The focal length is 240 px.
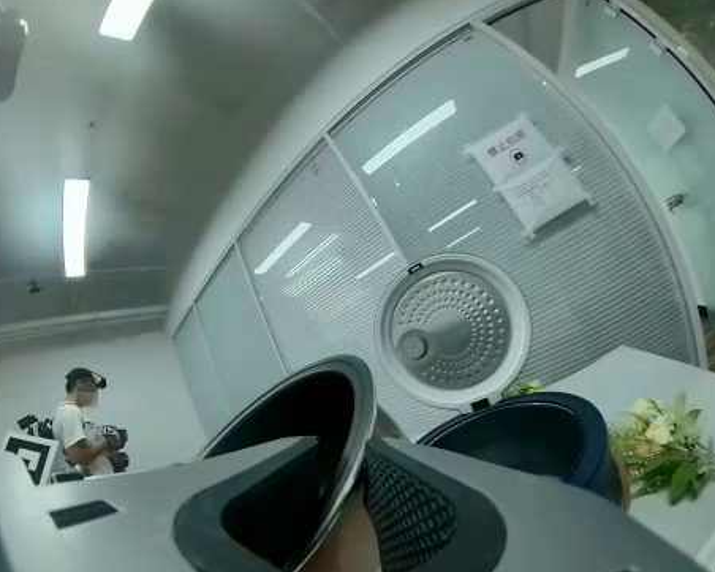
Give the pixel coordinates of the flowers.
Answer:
[658,435]

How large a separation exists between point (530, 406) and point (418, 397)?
18.6 cm

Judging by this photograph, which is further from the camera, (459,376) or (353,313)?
(353,313)

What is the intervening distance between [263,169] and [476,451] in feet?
6.561

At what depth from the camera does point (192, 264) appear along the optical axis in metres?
2.247

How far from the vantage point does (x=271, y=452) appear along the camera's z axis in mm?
74

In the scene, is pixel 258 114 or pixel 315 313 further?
pixel 258 114

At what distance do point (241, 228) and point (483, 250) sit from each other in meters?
1.695

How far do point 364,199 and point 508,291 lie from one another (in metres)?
1.032

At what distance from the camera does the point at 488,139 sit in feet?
3.097

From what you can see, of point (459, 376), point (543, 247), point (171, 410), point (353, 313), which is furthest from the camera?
point (171, 410)

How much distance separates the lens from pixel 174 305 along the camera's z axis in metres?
2.545

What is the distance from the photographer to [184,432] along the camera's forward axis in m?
2.199

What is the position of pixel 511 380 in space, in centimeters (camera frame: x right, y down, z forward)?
(25.2, 14.4, 33.2)

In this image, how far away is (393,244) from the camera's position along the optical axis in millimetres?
1186

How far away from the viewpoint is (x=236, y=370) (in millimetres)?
1892

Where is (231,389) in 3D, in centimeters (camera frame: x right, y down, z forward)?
(-119.7, 96.5, 194.5)

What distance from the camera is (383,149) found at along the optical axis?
120.4 cm
